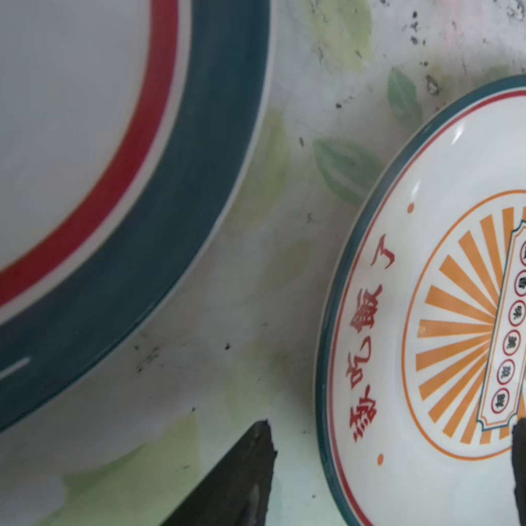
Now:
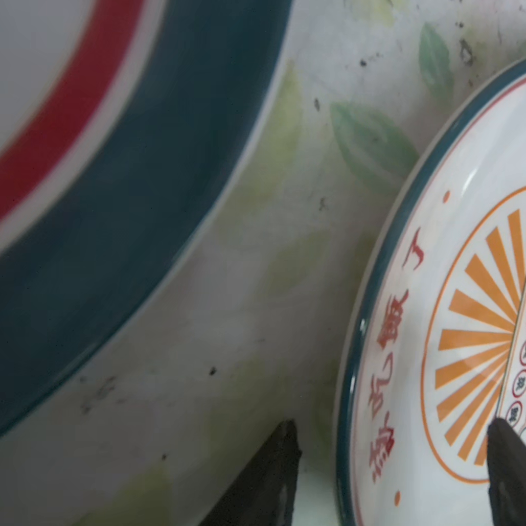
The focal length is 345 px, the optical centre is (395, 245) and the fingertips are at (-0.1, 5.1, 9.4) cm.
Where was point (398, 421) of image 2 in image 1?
[379, 395]
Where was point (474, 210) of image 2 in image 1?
[443, 217]
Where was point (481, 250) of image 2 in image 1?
[454, 251]
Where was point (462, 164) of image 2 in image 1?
[423, 178]
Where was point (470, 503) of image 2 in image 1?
[457, 476]
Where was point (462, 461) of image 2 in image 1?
[448, 438]
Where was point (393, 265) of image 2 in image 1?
[358, 263]
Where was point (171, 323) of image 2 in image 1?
[195, 309]
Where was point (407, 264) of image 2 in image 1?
[376, 264]
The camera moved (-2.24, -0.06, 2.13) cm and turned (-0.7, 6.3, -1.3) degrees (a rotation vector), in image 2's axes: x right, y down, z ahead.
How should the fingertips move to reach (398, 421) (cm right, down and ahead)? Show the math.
In image 1: (379, 395)
Lens distortion: small
Corrected for the turn = (379, 395) rotated by (0.7, -6.3, 1.3) degrees = (337, 391)
Shift in x = 337 - 398 = -61 px
Pixels from centre = 337 - 395 = -58 px
Depth = (focal length * move right - pixels from centre * move ahead) / shift = (345 * (-2.24) - (-58) * 2.13) / (-61) = (-772.8 - (-123.54)) / (-61) = -649.26 / (-61) = 10.6 cm
Right of the camera ≈ 0.1 cm
Down from the camera ≈ 5.1 cm
Offset = (right, down, depth) - fingertips = (0.1, 5.1, 10.6) - (-0.1, 5.1, 9.4) = (0.2, 0.0, 1.2) cm
If I closed now, would that point be between the fingertips? maybe
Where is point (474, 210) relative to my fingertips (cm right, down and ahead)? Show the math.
In image 1: (443, 217)
Lens distortion: small
Corrected for the turn = (443, 217) rotated by (0.7, -6.3, 1.3) degrees = (405, 214)
Shift in x = 405 - 474 = -69 px
Pixels from centre = 405 - 395 = 10 px
Depth = (focal length * move right - pixels from centre * move ahead) / shift = (345 * (-2.24) - 10 * 2.13) / (-69) = (-772.8 - 21.3) / (-69) = -794.1 / (-69) = 11.5 cm
Right of the camera = (x - centre x) * depth / focal length = (474 - 395) * 11.5 / 345 = 2.6 cm
Down from the camera = (y - centre y) * depth / focal length = (210 - 245) * 11.5 / 345 = -1.2 cm
Offset = (right, down, depth) - fingertips = (2.6, -1.2, 11.5) - (-0.1, 5.1, 9.4) = (2.7, -6.3, 2.1) cm
If I closed now, would that point be between the fingertips? no
